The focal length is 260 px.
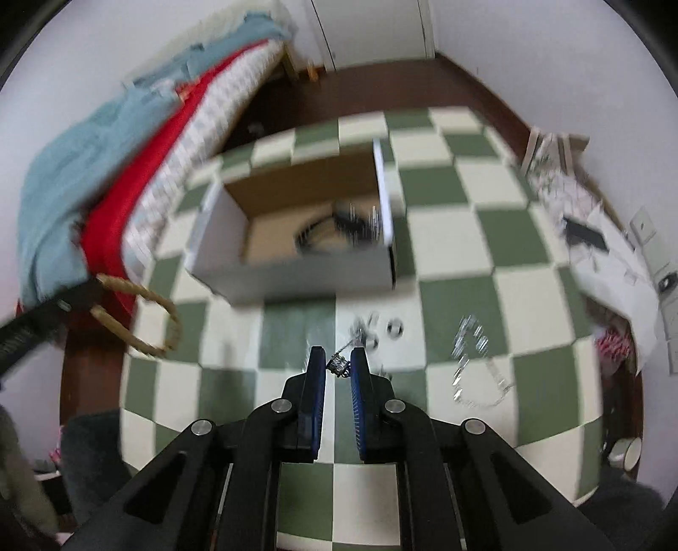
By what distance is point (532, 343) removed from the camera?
0.174 m

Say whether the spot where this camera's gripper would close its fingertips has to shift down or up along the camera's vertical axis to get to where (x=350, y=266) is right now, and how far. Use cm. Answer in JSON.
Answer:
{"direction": "up", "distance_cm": 5.3}

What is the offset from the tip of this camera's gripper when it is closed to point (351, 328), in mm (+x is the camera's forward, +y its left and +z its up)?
(93, -11, 2)

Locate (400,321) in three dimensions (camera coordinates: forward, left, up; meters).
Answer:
(0.213, -0.053, -0.028)

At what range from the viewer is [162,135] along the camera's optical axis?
1.740 feet

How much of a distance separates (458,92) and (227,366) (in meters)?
1.703

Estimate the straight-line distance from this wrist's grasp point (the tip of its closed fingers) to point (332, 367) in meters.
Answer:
0.007

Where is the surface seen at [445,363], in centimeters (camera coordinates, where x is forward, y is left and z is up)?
(19.0, -8.6, -6.0)

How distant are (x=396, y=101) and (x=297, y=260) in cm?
139.8

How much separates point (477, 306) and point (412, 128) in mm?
280

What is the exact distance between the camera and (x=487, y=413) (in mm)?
163

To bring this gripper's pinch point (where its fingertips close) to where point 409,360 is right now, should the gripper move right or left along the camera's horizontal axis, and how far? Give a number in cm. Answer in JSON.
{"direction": "right", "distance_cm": 5.6}

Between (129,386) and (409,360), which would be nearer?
(409,360)

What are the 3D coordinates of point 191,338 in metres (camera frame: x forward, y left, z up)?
(0.258, 0.164, -0.057)

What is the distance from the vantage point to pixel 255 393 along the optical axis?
0.708ft

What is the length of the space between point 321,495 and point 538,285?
0.266m

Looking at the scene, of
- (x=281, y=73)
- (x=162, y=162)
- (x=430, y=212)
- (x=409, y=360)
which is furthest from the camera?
(x=281, y=73)

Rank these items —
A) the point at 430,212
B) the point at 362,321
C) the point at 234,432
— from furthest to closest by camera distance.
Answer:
the point at 430,212 → the point at 362,321 → the point at 234,432

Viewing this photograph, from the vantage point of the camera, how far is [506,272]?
8.11 inches

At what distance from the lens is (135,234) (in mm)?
373

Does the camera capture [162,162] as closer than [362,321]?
No

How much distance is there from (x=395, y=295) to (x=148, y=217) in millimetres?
473

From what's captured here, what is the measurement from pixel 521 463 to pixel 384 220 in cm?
16.2

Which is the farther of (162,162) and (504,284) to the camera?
(162,162)

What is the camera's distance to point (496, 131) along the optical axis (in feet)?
2.917

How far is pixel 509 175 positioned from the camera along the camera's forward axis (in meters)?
0.250

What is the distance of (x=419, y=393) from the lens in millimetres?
185
